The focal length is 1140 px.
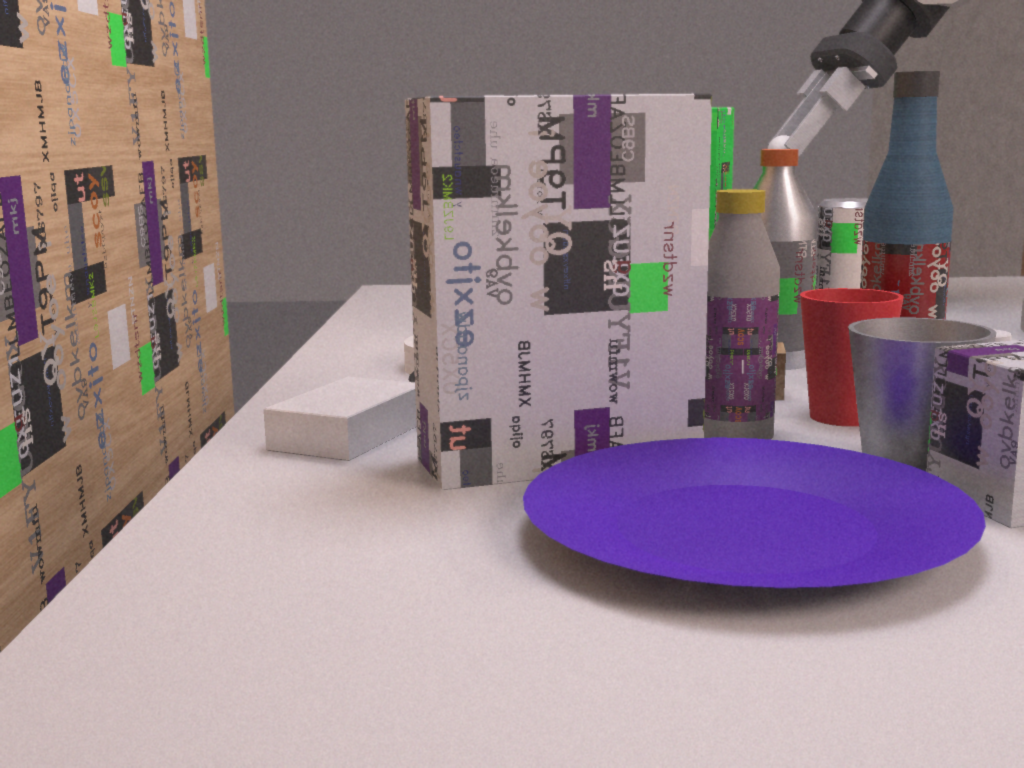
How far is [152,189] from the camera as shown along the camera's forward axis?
1.187m

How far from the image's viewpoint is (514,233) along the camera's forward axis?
622 mm

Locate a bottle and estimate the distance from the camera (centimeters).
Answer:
(741, 320), 70.3 centimeters

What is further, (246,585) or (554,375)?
(554,375)

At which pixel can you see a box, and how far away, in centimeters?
[555,277], 63.4 centimeters

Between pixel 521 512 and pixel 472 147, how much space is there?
0.196m

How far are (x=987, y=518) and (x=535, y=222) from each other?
0.283 meters

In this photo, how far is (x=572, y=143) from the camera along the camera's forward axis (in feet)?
2.035

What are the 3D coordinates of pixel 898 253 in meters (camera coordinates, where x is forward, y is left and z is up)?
(0.790, -0.268, 0.091)

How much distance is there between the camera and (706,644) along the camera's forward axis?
449mm

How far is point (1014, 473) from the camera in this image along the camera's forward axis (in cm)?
56.2

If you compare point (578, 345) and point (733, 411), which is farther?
point (733, 411)

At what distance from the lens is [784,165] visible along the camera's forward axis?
35.87 inches

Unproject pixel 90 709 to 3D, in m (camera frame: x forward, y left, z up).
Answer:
(0.407, 0.151, -0.116)

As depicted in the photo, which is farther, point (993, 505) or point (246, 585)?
point (993, 505)

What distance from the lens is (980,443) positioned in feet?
1.918

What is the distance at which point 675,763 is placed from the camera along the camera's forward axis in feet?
1.204

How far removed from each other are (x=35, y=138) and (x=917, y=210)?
67.4cm

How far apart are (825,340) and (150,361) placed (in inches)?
28.31
